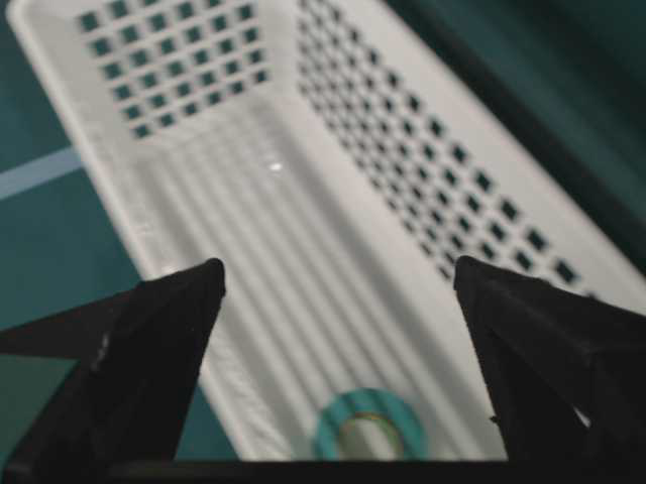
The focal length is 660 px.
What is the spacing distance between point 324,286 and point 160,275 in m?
0.137

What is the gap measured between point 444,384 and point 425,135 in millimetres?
124

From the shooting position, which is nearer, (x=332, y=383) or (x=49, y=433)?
(x=49, y=433)

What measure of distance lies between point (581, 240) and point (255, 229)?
190 mm

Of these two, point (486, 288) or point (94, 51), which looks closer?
point (486, 288)

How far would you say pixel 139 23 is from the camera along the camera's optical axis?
32.4cm

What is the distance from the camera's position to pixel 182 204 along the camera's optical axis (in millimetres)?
376

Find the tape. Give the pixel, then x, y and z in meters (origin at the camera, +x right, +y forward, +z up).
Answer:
(367,432), at (0.023, 0.314, -0.087)

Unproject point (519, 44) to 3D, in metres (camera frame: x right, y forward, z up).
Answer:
(0.120, 0.395, 0.125)

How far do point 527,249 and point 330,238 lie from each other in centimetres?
12.9

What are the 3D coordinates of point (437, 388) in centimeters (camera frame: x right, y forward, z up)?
(5.8, 32.3, -6.8)

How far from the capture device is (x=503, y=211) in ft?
0.883

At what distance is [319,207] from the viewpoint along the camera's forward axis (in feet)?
1.223

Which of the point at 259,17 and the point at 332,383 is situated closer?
the point at 332,383

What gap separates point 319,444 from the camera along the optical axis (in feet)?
1.026

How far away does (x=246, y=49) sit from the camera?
0.370 metres

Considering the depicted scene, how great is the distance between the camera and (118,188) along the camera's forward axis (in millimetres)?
247

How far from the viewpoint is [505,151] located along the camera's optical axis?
0.242 m
